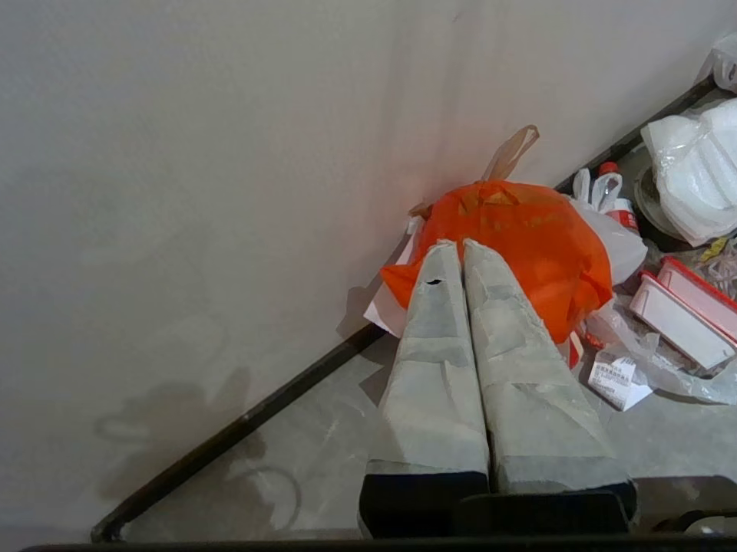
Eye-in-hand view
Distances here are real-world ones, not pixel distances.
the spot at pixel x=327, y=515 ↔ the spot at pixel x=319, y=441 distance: 100 mm.
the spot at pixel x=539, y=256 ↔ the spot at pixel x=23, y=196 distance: 413 mm.
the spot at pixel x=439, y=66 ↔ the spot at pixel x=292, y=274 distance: 256 mm.
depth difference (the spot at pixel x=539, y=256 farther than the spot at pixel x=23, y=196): 174 mm.
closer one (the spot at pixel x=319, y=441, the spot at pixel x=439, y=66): The spot at pixel x=439, y=66.
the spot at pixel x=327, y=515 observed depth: 680 mm.
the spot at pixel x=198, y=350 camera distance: 536 mm.
